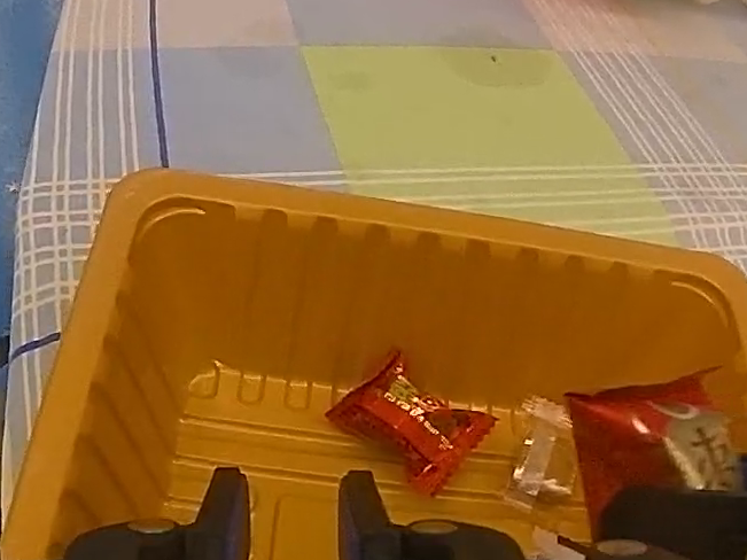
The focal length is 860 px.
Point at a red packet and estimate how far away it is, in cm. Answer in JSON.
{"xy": [387, 411], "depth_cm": 27.1}
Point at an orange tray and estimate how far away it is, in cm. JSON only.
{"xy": [227, 306], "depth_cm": 28.0}
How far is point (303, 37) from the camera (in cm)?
43.7
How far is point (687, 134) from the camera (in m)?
0.421
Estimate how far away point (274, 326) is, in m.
0.284
